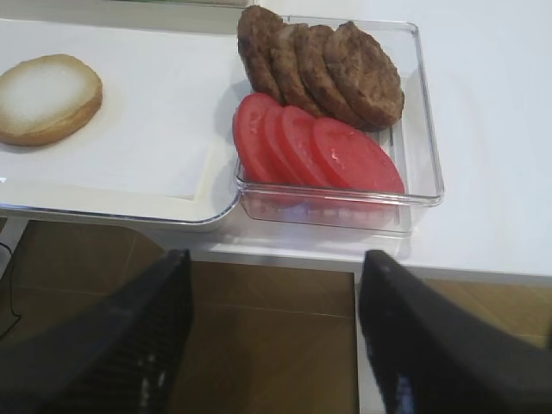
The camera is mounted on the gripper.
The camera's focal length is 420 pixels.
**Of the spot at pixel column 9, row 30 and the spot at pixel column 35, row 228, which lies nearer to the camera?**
spot at pixel column 9, row 30

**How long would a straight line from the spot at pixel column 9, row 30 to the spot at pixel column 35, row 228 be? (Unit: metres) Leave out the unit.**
1.004

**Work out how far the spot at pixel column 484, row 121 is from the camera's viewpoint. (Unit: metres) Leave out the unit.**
0.372

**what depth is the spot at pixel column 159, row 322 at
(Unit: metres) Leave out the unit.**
0.101

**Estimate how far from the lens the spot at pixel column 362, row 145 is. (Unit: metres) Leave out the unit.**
0.321

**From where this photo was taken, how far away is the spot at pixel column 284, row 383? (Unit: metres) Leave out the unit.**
1.051

